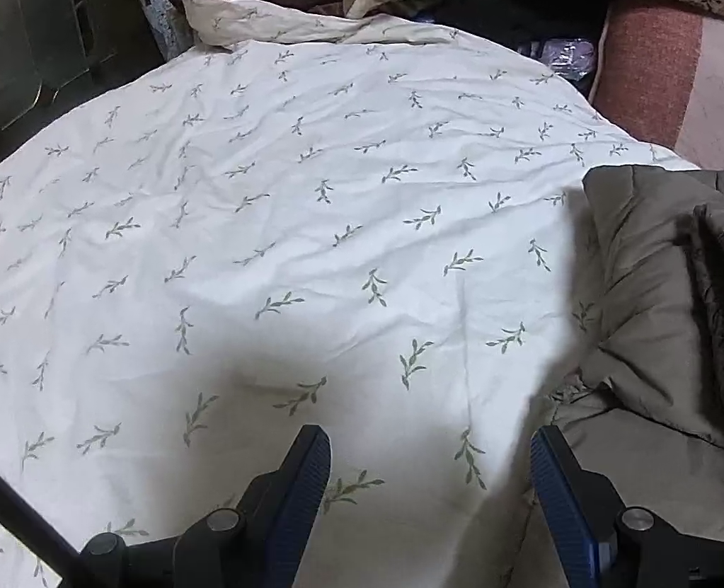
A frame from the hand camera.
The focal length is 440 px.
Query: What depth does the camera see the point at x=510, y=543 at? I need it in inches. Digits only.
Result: 5.7
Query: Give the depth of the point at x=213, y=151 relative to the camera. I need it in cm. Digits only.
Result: 33.5
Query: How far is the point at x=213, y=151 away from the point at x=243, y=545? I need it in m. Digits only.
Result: 0.328
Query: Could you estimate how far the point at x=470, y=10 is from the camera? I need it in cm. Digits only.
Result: 44.3
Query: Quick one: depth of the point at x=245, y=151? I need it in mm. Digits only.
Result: 332
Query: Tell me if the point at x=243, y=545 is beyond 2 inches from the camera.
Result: yes
